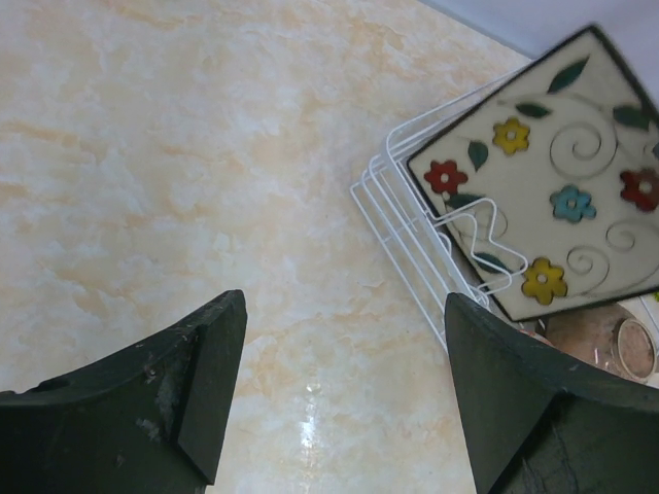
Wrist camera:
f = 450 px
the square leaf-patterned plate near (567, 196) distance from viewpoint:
15 in.
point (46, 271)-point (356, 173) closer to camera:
Point (46, 271).
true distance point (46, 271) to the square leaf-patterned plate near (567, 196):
17 in.
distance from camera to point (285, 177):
17 in.
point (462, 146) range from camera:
17 in.
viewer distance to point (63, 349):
13 in.
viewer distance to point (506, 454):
4 in.
